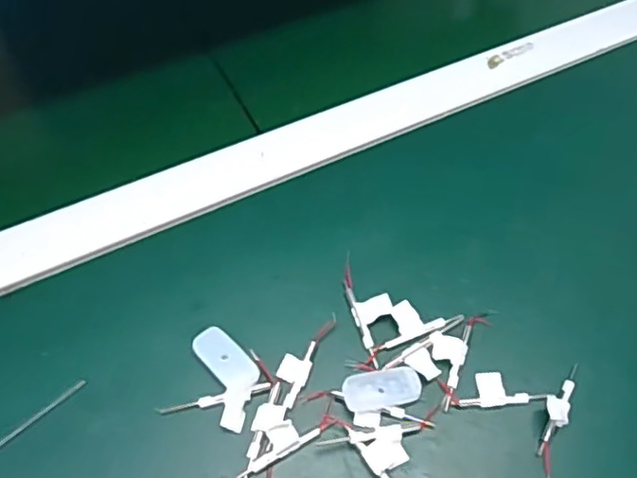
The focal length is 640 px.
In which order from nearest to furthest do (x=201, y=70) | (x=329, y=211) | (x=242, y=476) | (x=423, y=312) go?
1. (x=242, y=476)
2. (x=423, y=312)
3. (x=329, y=211)
4. (x=201, y=70)

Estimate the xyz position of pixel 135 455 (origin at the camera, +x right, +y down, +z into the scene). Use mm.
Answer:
(-94, 112, 342)

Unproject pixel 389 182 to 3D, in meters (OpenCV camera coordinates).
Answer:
(0.049, -0.039, 0.433)

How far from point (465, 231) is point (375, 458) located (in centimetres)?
16.2

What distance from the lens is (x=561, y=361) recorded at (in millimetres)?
368

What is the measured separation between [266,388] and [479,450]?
0.397 ft

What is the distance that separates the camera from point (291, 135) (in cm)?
45.3

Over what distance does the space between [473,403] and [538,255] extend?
0.115 metres

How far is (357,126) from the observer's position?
45.5 cm

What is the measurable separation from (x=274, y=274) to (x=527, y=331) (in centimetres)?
15.8

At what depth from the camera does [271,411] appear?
1.144ft

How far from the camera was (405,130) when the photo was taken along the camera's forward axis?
45.5 cm

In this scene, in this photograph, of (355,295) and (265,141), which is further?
(265,141)

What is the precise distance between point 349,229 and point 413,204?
0.157ft

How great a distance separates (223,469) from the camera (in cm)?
33.1

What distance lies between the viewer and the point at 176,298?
0.387 m

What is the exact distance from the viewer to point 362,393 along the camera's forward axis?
34.8 cm

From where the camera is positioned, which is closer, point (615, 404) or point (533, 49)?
point (615, 404)

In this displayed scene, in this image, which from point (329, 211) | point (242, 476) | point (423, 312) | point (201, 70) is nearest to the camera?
point (242, 476)

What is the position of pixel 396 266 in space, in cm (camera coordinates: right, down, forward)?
(4.9, 1.7, 39.5)

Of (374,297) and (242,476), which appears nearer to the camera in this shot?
(242,476)

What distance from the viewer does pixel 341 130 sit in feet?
1.486

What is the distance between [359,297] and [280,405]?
7.8 cm
